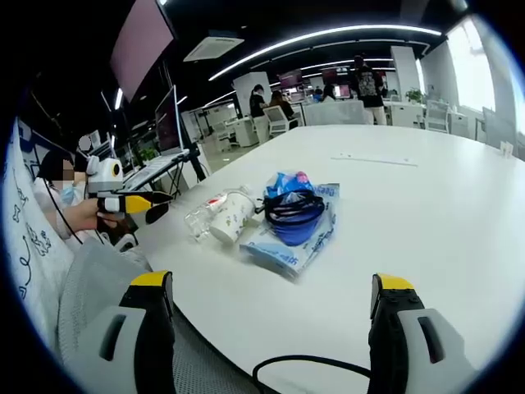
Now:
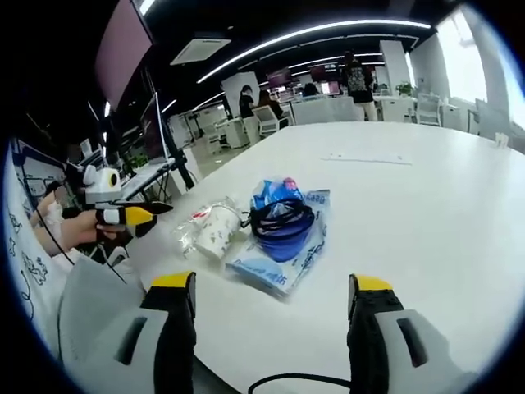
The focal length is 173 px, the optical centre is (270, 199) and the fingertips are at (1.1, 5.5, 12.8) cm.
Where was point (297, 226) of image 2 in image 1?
[308, 214]
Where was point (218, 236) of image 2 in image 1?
[233, 220]
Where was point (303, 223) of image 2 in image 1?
[314, 211]
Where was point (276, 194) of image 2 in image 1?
[288, 186]
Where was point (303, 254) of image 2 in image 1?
[314, 238]
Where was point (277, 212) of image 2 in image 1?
[290, 200]
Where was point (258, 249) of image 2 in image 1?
[271, 234]
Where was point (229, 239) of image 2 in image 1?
[243, 223]
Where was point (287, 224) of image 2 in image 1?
[299, 211]
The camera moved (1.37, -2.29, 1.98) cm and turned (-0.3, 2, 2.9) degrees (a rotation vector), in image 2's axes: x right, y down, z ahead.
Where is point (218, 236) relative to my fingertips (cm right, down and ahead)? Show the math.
Same point in image 1: (233, 220)
Lens distortion: too large to triangulate
Estimated depth ≈ 26.6 cm
Right of the camera ≈ -8.4 cm
Down from the camera ≈ 6.0 cm
From the fingertips = (right, down, depth) - fingertips = (-8.4, 6.0, 26.6) - (1.1, 5.5, 12.8) = (-9.5, 0.5, 13.8) cm
Between the fingers? no
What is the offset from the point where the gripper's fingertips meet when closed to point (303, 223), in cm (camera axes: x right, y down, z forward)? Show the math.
Same point in image 1: (314, 211)
Lens distortion: small
Corrected for the turn = (314, 211) rotated by (0.3, -2, -2.9) degrees = (308, 208)
Parallax in y = 208 - 223 = -15 px
Pixels from centre = 208 - 199 = 9 px
Depth = (focal length * move down - pixels from centre * move ahead) / parallax = (173 * (-2.29) - 9 * 1.98) / (-15) = (-396.17 - 17.82) / (-15) = -413.99 / (-15) = 27.6 cm
Right of the camera ≈ 5.4 cm
Down from the camera ≈ 3.9 cm
From the fingertips = (right, down, depth) - fingertips = (5.4, 3.9, 27.6) - (1.1, 5.5, 12.8) = (4.3, -1.6, 14.8) cm
Between the fingers? no
